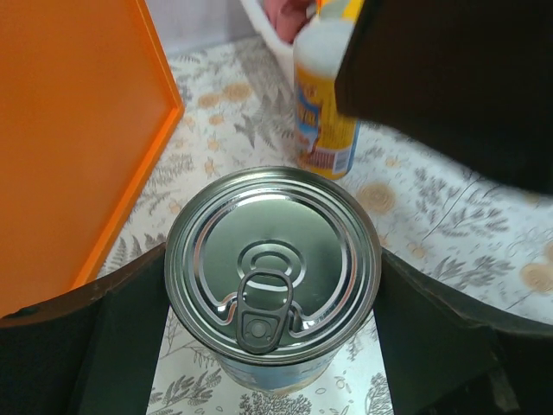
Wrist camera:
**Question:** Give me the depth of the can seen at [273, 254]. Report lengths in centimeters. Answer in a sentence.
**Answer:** Measured from the camera, the can seen at [273, 254] is 13.3 cm away.

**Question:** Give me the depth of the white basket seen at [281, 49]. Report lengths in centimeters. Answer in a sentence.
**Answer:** Measured from the camera, the white basket seen at [281, 49] is 32.4 cm away.

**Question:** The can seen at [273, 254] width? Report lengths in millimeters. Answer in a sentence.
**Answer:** The true width of the can seen at [273, 254] is 80 mm.

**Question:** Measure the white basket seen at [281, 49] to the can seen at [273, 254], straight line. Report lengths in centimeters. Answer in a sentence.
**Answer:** The 3D distance between the white basket seen at [281, 49] and the can seen at [273, 254] comes to 25.9 cm.

